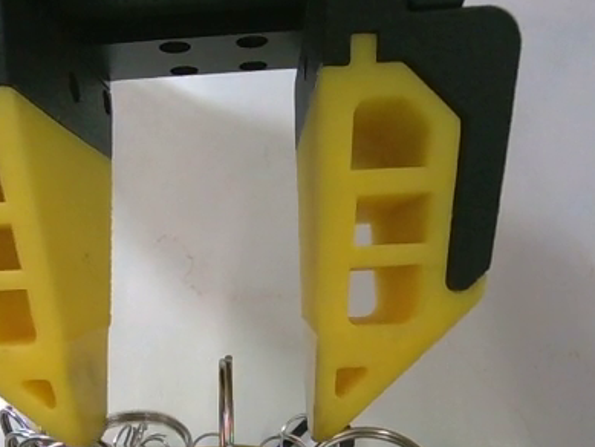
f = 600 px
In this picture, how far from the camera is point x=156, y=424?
Roughly 0.222 m.
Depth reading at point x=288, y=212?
Roughly 0.300 m.
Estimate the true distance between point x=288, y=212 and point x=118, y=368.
Roughly 0.114 m.
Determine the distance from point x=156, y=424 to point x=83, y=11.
Roughly 0.166 m.
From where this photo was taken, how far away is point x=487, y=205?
Roughly 0.091 m.
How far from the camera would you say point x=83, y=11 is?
Roughly 0.104 m.
